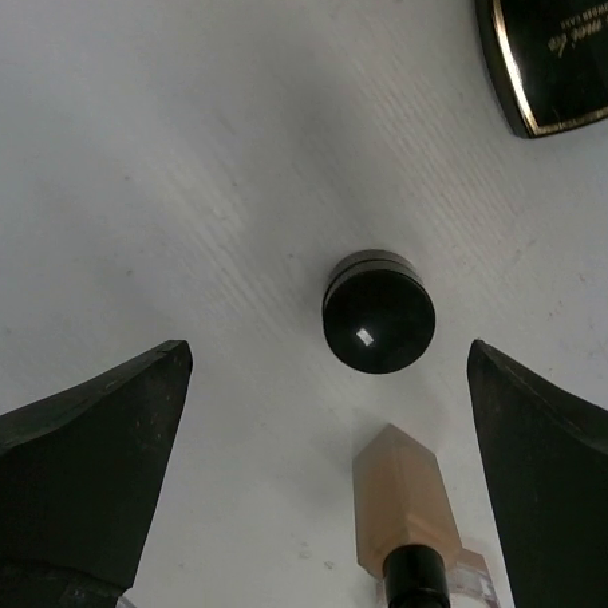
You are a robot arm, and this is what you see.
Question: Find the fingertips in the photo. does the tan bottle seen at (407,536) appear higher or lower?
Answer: The tan bottle seen at (407,536) is lower in the photo.

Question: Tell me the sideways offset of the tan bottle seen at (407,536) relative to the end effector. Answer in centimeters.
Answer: I'd say 2.8 cm to the right.

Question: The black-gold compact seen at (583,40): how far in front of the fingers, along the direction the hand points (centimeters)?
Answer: 11.0 cm forward.

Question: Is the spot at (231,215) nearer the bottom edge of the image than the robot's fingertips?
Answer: No.

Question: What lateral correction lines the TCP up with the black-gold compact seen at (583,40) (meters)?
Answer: For the black-gold compact seen at (583,40): 0.090 m to the right.

